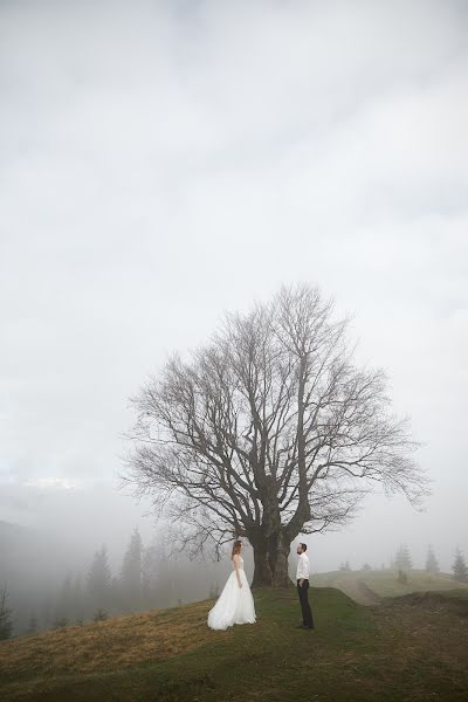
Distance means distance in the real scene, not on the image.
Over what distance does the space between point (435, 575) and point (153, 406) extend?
1750 inches

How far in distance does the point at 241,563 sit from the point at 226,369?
10.2m

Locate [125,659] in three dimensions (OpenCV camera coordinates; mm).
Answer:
(-2792, 7953, 9969)

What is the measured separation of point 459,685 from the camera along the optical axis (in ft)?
24.3

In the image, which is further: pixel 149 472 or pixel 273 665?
pixel 149 472

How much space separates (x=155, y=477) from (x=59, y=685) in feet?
37.5

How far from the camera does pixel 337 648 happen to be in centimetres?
1034

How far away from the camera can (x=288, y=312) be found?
22.7m

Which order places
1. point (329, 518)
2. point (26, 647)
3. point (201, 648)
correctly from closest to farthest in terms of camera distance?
1. point (201, 648)
2. point (26, 647)
3. point (329, 518)

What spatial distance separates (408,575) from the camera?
4359 cm

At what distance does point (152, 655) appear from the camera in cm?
1010

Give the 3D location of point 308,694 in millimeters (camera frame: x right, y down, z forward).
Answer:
(1385, 6401, 7203)

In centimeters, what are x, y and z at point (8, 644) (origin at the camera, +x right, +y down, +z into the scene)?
(-828, 1078, 1421)

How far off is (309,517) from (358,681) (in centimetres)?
1205

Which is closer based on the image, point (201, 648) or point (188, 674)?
point (188, 674)

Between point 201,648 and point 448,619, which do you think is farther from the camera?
point 448,619

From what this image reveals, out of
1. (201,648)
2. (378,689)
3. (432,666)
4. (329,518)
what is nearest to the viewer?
(378,689)

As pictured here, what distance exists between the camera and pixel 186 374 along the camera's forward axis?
69.7ft

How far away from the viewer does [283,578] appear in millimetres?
19328

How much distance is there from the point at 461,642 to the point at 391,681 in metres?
4.84

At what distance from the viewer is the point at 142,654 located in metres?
10.3

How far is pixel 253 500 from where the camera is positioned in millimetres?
20391

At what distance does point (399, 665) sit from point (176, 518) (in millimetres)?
12601
